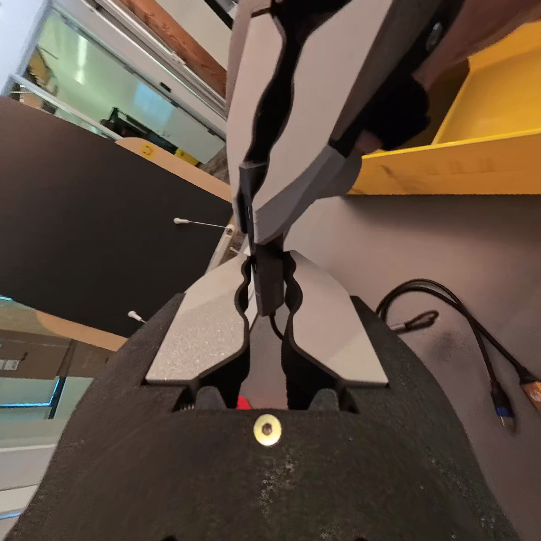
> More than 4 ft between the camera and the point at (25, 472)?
yep
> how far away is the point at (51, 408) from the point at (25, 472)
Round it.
The distance is about 4 ft.
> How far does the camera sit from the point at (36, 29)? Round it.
About 8 ft from the camera.
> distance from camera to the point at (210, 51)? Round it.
Maybe 13 ft.
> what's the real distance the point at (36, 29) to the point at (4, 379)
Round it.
It comes to 15 ft.
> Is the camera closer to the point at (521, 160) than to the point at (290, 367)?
nope
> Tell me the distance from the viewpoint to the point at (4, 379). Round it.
Around 11 ft.
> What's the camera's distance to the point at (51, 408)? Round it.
Looks like 10 ft.
